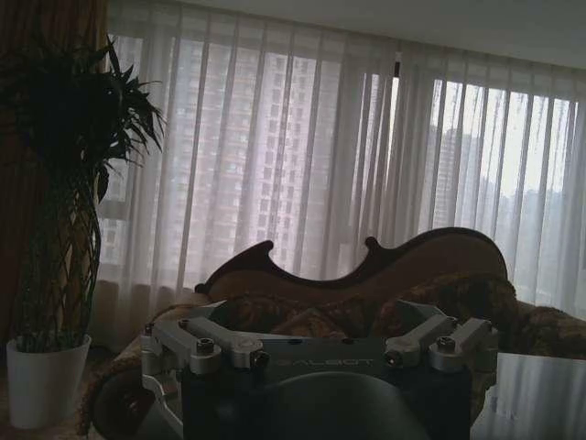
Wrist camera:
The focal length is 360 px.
[request] Pixel (x=57, y=380): less than 0.89m from camera? Return JSON.
[reply] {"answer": false}
[request] camera to pixel (x=322, y=248) distance pls
Answer in metres. Return JSON.
[reply] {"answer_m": 2.48}
[request] Depth estimate for pixel (x=186, y=297), please. Answer in metres. Return JSON.
[reply] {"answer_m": 1.71}
[request] Tell me the distance between the camera and pixel (x=428, y=164). Answer in metres. Return JSON.
[reply] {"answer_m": 2.57}
[request] How far into the scene is pixel (x=462, y=203), counting from the camera in metres? Return JSON.
[reply] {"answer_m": 2.60}
[request] Is pixel (x=292, y=244) nearer than 6m to the camera or not? Return JSON.
[reply] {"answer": true}
[request] Could you estimate how far pixel (x=371, y=97) is from the camera in metres? Return JSON.
[reply] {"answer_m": 2.51}
